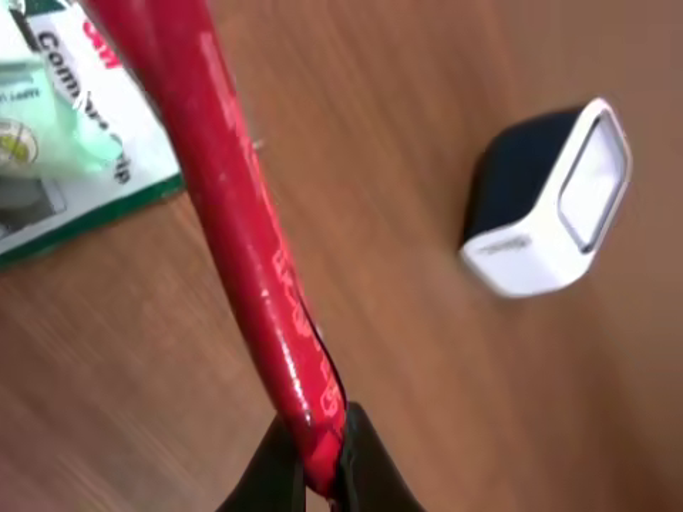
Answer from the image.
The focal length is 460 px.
### Determine the distance from point (192,252) to the thin red packet @ (229,199). Measure in cm. A rough figure will do. Say it as you would aloud.
Thirteen centimetres.

### how much deeper in the frame is point (448,219) than point (322,179)
Measure in cm. A rough figure will do. Say it as you would aloud.
Nine centimetres.

### Tell me the distance from the camera to the thin red packet @ (229,199). Measure in cm. A rough figure will do. Say it as you would aloud.
Six centimetres.

### Distance from point (448,219) to point (281,83) in cm? A rough figure will do. Say it as you would aloud.
Sixteen centimetres.

### Which is farther away in this picture, point (281,83) or point (194,450)?
Point (281,83).

### Are the camera and point (192,252) more than 8 centimetres apart?
Yes.

### the depth at point (275,60) in cm? A rough figure will do. Say it as you would aloud.
Twenty-two centimetres.

